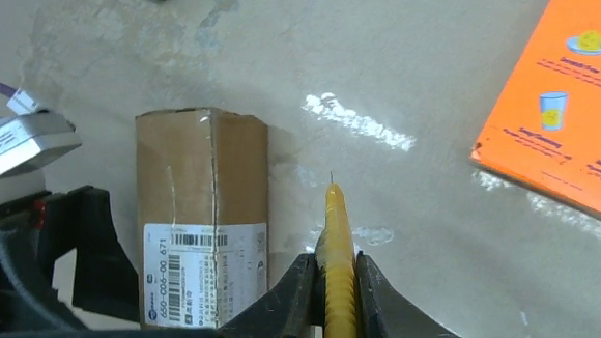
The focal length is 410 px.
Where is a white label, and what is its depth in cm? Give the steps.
Pixel: (203, 270)
Endpoints: (143, 276), (265, 275)
Size in pixels = √((265 - 143)² + (276 - 275)²) = 122 px
Actual size ≈ 8.9 cm
Distance from the camera = focal length · actual size / size in pixels = 410 · 8.9 / 122 = 29.9 cm
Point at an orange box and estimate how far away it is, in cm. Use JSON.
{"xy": [574, 127], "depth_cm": 22.1}
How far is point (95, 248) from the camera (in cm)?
32.2
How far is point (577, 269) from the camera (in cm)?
26.1
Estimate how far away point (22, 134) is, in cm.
22.6
